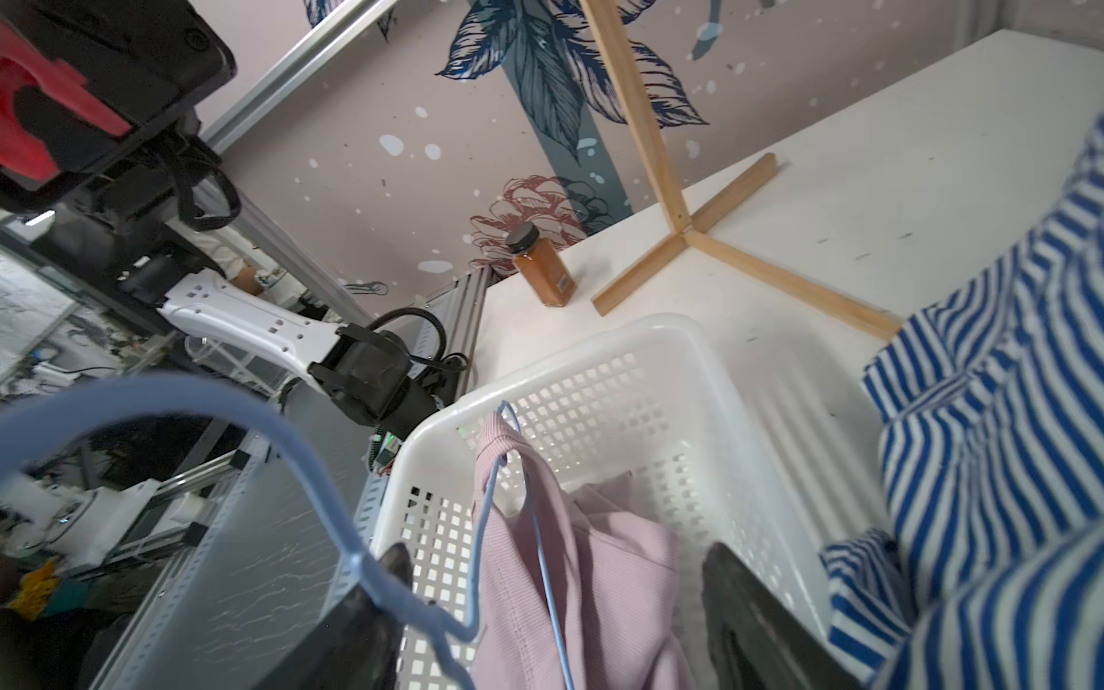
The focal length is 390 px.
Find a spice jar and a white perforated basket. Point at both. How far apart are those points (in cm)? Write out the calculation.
Spice jar: at (538, 262), depth ≈ 48.4 cm
White perforated basket: at (634, 403), depth ≈ 31.2 cm
Difference across the image ≈ 16.2 cm
Depth difference = 48.4 − 31.2 = 17.2 cm
Straight-line distance = √(difference across the image² + depth difference²) = √(16.2² + 17.2²) = 23.6 cm
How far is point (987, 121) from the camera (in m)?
0.366
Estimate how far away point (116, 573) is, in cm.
71.2
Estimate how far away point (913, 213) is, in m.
0.347
